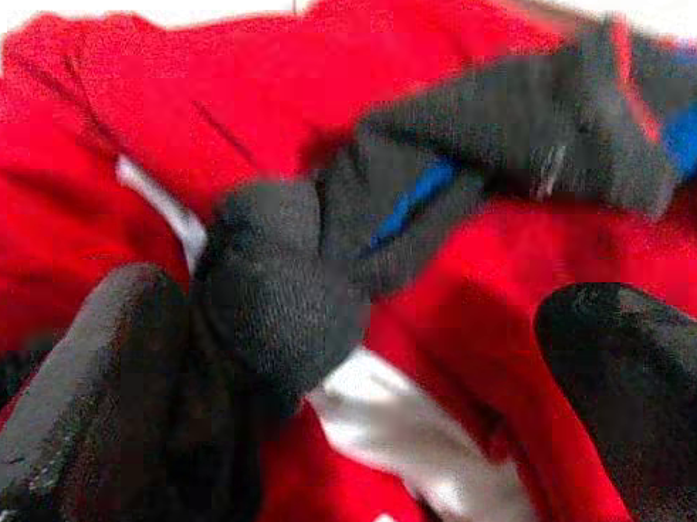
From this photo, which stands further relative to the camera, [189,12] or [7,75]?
[189,12]

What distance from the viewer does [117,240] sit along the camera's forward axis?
0.134 m

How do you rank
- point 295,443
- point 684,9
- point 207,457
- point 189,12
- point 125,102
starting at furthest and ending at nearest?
point 189,12 → point 684,9 → point 125,102 → point 295,443 → point 207,457

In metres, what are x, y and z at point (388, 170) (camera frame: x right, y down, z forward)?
(0.008, -0.018, 0.118)

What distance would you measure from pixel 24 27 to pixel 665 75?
0.558 ft

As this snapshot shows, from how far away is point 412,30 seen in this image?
0.161 metres

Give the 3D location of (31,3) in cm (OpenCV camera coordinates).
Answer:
(-11.7, -9.6, 20.9)

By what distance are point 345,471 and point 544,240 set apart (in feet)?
0.208

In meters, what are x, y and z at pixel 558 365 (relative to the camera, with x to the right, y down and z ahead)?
(0.034, 0.017, 0.095)

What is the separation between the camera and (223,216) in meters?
0.112

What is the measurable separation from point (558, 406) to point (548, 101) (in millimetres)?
59

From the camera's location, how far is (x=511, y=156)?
4.51 inches

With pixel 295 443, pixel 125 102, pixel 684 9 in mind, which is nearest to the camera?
pixel 295 443

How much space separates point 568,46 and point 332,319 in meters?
0.076

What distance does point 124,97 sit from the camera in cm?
14.5

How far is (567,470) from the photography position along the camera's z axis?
9.5 cm

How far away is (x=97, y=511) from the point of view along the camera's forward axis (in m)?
0.061

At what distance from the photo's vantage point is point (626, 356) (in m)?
0.077

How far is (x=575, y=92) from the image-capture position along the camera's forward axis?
0.376 ft

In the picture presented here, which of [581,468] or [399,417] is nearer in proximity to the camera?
[581,468]

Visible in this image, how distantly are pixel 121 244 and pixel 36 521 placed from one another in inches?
3.51

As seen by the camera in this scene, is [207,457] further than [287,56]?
No

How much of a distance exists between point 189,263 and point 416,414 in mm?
65
